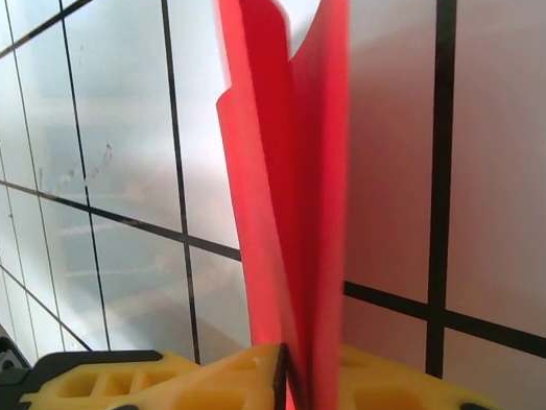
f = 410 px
Q1. Who is nearer to the camera, point (207, 144) or point (424, 4)?
A1. Measured from the camera, the closer of point (207, 144) and point (424, 4) is point (424, 4).

Q2. Check whether point (66, 181) lies at a greater depth than point (146, 56).
A2. Yes.

Q3. How far is point (7, 320) from where the picture was taken? No need to be exact.
A3. From where the picture was taken, point (7, 320) is about 51 cm away.

Q4. depth of point (351, 386)
No need to be exact.
A4. Point (351, 386) is at a depth of 7 cm.

Q5. How far does the camera sit from point (150, 37)? No need to be exact.
A5. The range from the camera to point (150, 37) is 15 cm.

